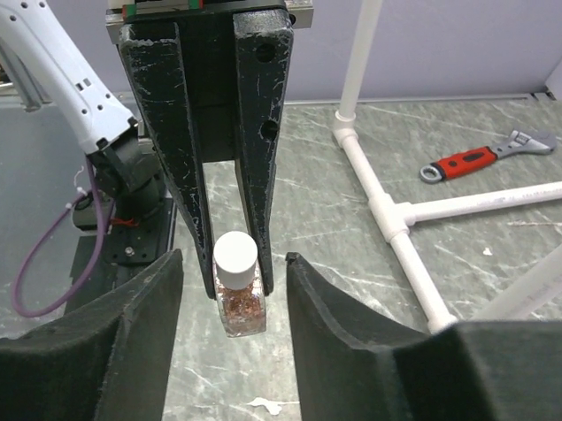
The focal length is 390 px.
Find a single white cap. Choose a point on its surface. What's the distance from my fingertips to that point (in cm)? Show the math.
Where the fingertips would meet: at (231, 258), depth ≈ 14.9 cm
Single white cap: at (234, 252), depth ≈ 16.5 cm
Forward = object depth - fingertip depth = 16.5 - 14.9 = 1.6 cm
Right of the fingertips ≈ 0.1 cm
Down from the fingertips ≈ -0.1 cm
Straight-line distance = √(forward² + right² + down²) = √(1.6² + 0.1² + (-0.1)²) = 1.6 cm
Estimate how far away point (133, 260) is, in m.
0.515
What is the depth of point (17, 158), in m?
0.652
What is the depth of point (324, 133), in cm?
67.3
